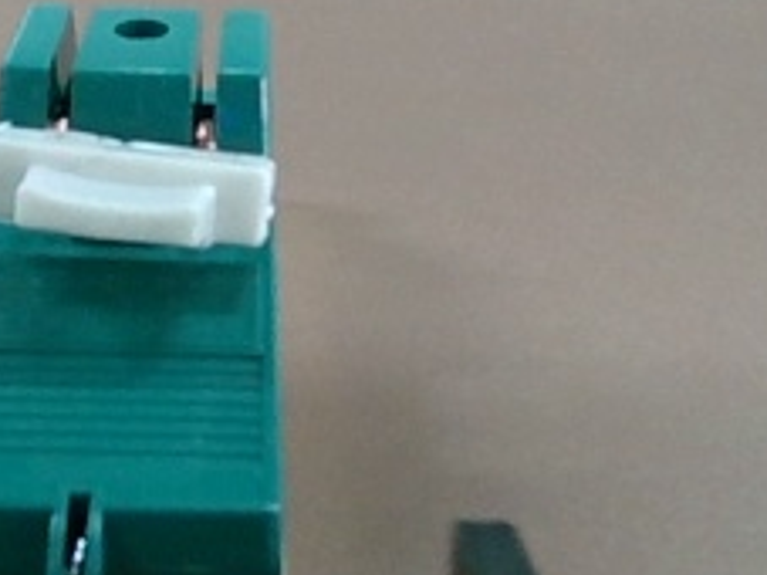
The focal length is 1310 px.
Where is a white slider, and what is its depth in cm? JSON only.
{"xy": [76, 184], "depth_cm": 16.5}
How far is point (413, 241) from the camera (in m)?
0.25
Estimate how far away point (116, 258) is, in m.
0.18
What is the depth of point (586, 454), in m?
0.19
